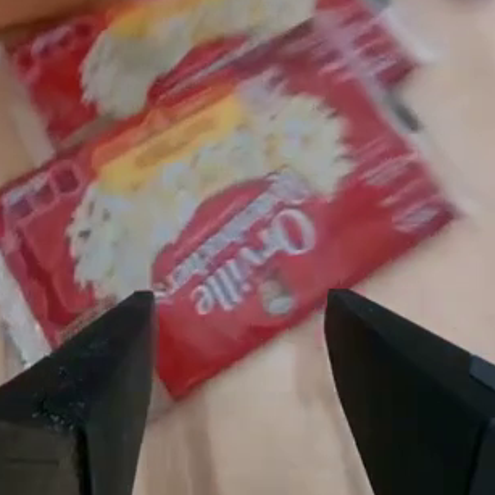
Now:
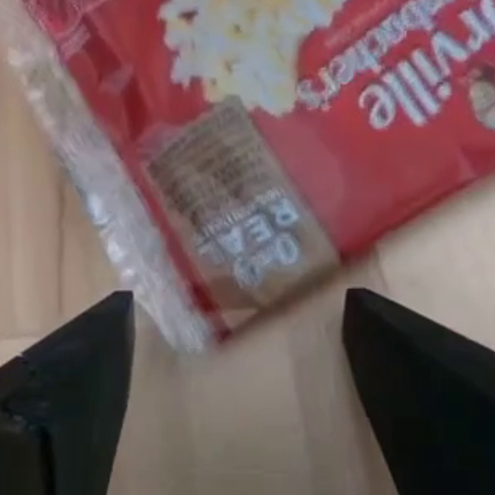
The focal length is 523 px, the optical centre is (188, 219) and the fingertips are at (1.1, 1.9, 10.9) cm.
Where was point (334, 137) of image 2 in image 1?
[174, 321]
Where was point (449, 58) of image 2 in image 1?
[250, 265]
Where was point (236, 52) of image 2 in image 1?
[115, 261]
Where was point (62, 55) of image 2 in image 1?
[3, 256]
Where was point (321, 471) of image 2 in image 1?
out of view
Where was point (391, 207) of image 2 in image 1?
[205, 367]
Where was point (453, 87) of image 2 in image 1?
[251, 285]
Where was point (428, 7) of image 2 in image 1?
[239, 227]
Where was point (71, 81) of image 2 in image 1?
[9, 275]
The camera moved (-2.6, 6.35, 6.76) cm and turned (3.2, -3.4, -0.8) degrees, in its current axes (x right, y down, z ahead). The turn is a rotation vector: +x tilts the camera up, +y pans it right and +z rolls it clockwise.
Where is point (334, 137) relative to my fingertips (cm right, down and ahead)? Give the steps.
Match in image 1: (174, 321)
Lens distortion: small
With the camera's turn undone = (174, 321) rotated by (-3.2, 3.4, 0.8) degrees = (203, 352)
Disparity in y = 352 - 137 = 215 px
Pixels from centre = 352 - 219 = 133 px
Depth = (focal length * move down - pixels from centre * move ahead) / disparity = (523 * 6.35 - 133 * 6.76) / 215 = (3321.05 - 899.08) / 215 = 2421.97 / 215 = 11.3 cm
Right of the camera = (x - centre x) * depth / focal length = (334 - 188) * 11.3 / 523 = 3.2 cm
Down from the camera = (y - centre y) * depth / focal length = (137 - 219) * 11.3 / 523 = -1.8 cm
Offset = (right, down, depth) - fingertips = (3.2, -1.8, 11.3) - (1.1, 1.9, 10.9) = (2.1, -3.7, 0.4) cm
Would closing now pinch that exact spot? no
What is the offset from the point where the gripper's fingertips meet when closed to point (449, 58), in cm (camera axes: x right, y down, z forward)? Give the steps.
Match in image 1: (250, 265)
Lens distortion: small
With the camera's turn undone = (250, 265) rotated by (-3.2, 3.4, 0.8) degrees = (281, 296)
Disparity in y = 296 - 58 = 238 px
Pixels from centre = 296 - 219 = 77 px
Depth = (focal length * move down - pixels from centre * move ahead) / disparity = (523 * 6.35 - 77 * 6.76) / 238 = (3321.05 - 520.52) / 238 = 2800.53 / 238 = 11.8 cm
Right of the camera = (x - centre x) * depth / focal length = (449 - 188) * 11.8 / 523 = 5.9 cm
Down from the camera = (y - centre y) * depth / focal length = (58 - 219) * 11.8 / 523 = -3.6 cm
Offset = (right, down, depth) - fingertips = (5.9, -3.6, 11.8) - (1.1, 1.9, 10.9) = (4.8, -5.5, 0.9) cm
Would closing now pinch that exact spot? no
